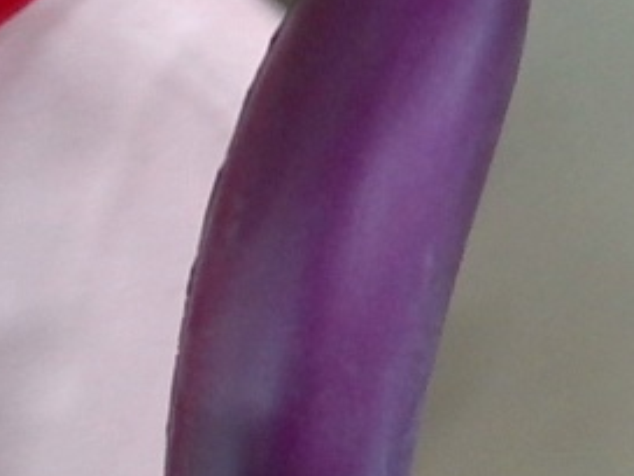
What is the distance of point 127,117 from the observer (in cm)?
19.4

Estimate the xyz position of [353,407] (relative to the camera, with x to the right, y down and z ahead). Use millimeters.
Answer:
(5, 24, 126)

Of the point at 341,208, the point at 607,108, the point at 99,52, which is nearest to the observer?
the point at 341,208

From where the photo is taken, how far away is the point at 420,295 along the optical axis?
128 mm

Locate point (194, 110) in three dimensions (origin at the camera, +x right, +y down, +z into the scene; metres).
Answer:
(-0.026, -0.027, 0.196)

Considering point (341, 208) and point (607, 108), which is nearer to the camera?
point (341, 208)

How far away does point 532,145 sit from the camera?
231mm

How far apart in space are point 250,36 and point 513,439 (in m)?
0.146

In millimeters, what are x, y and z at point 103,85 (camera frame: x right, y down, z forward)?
(-44, -31, 190)

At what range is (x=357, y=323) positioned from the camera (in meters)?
0.124

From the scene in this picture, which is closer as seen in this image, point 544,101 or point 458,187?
point 458,187

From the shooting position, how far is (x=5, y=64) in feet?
0.603

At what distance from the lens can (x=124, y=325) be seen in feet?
0.691

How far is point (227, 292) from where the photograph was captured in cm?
12.8

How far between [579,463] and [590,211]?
0.268ft

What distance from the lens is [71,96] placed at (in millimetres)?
189

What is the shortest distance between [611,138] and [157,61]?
12.1 centimetres

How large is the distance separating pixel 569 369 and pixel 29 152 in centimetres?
16.0

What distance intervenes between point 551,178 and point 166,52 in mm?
106

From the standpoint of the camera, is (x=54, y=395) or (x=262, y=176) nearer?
(x=262, y=176)

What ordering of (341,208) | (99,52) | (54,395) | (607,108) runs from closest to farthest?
(341,208) < (99,52) < (54,395) < (607,108)

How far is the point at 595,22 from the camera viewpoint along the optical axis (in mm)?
225

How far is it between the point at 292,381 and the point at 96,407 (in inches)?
4.18
